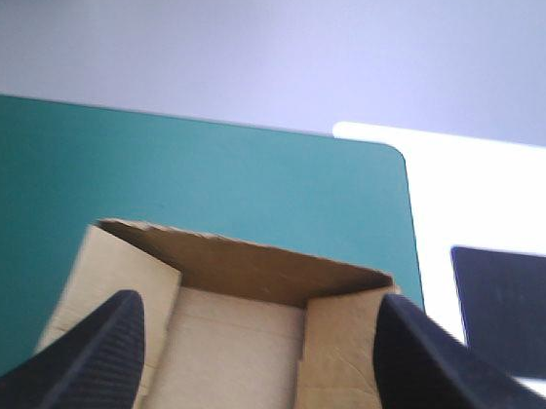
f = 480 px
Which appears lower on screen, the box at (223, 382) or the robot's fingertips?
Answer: the box at (223, 382)
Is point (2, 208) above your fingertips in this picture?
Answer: yes
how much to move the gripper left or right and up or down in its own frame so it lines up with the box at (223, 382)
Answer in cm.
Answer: left by 3.0 centimetres / down by 24.0 centimetres
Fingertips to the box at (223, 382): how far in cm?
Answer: around 34.9 centimetres
